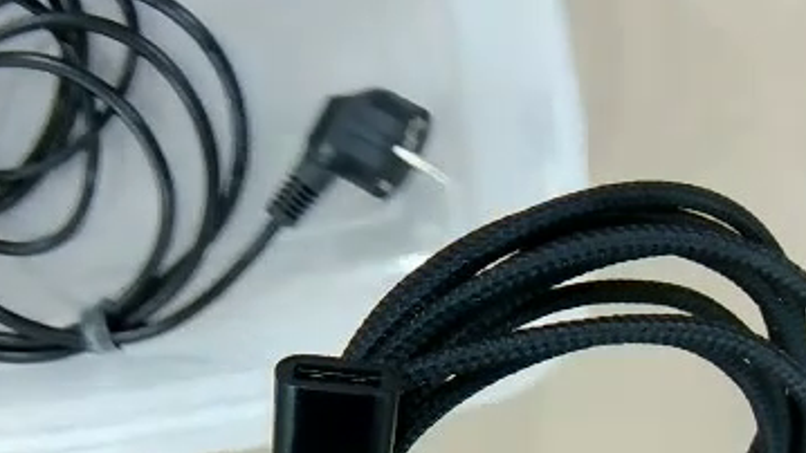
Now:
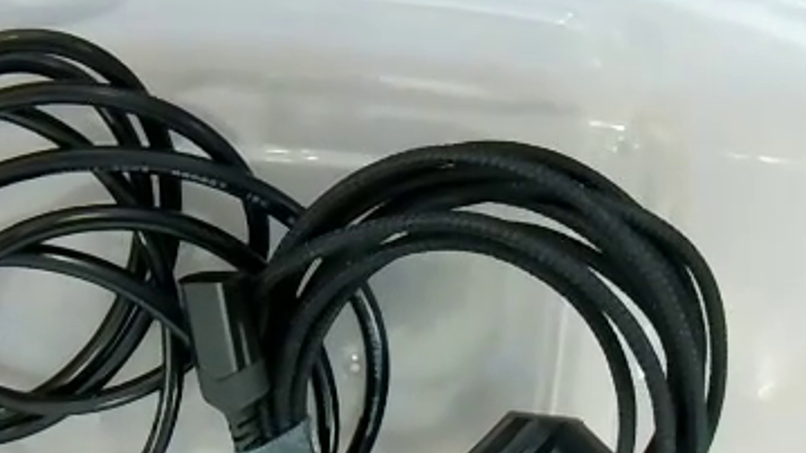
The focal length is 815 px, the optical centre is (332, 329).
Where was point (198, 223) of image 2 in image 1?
[86, 12]
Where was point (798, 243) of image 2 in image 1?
out of view
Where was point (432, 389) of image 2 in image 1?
[292, 111]
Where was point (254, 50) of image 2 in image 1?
out of view
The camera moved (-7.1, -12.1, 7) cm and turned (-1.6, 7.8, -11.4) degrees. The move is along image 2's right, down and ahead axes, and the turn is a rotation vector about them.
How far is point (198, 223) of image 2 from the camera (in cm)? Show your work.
Same point in image 1: (86, 12)
Lens distortion: too large to triangulate
Depth ~ 19.5 cm
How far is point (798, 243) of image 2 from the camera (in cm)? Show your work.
Same point in image 1: out of view, so can't triangulate
Depth ~ 24.6 cm
